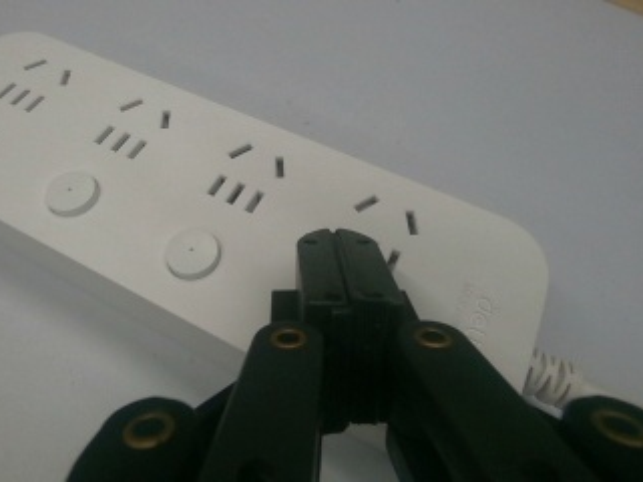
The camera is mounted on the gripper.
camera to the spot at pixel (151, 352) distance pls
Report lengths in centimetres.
13.1 cm
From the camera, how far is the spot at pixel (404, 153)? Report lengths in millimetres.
177 mm
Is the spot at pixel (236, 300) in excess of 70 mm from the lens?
Yes
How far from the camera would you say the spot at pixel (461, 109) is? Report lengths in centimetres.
19.2 cm
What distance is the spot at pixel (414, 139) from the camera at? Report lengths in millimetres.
182 mm
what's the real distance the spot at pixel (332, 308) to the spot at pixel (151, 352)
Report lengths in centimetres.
8.2 cm
